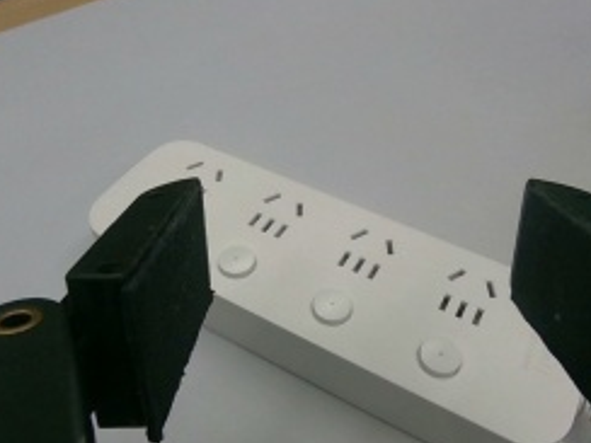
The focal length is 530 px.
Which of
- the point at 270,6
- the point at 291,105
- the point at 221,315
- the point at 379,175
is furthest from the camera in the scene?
the point at 270,6

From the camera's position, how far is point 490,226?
0.842ft

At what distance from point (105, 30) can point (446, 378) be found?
0.351 metres

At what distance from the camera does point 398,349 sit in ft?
0.593

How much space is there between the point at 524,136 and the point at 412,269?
0.149 m

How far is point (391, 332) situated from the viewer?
185 mm

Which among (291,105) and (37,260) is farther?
(291,105)

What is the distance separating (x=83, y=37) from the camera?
39.0 cm

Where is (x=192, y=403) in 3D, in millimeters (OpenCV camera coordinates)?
(-39, 70, 203)

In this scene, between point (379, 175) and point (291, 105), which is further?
point (291, 105)

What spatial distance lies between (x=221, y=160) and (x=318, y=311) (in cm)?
9.4

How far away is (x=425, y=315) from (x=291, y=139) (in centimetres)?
15.1

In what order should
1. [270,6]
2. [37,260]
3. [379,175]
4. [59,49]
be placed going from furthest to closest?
1. [270,6]
2. [59,49]
3. [379,175]
4. [37,260]

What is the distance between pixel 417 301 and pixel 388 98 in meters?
0.175

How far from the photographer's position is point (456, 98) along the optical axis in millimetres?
329

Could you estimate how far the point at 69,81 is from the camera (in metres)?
0.354

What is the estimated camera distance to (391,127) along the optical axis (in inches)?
12.26

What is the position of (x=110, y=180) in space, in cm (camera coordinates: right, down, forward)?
(-9.9, -2.2, 28.9)

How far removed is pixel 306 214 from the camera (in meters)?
0.226

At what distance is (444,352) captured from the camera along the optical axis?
178 millimetres

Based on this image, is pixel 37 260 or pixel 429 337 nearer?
pixel 429 337

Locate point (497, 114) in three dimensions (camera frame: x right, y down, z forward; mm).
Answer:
(124, -65, 316)

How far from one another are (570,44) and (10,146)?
372 millimetres
